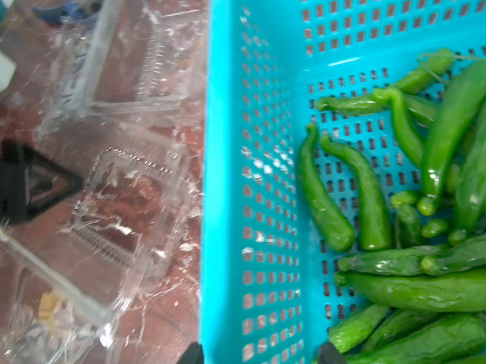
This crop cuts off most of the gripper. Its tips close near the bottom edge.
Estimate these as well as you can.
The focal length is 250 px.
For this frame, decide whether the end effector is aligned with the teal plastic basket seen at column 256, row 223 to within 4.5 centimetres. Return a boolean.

true

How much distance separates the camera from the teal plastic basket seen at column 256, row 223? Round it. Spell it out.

fourteen centimetres

